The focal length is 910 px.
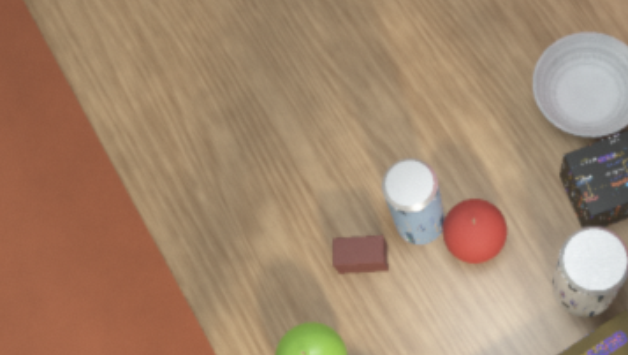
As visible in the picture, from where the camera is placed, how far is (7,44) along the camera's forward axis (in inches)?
78.11

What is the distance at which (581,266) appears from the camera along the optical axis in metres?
0.809

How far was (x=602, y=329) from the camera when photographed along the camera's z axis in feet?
2.848

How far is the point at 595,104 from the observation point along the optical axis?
0.978 metres

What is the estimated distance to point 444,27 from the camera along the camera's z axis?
104.7cm
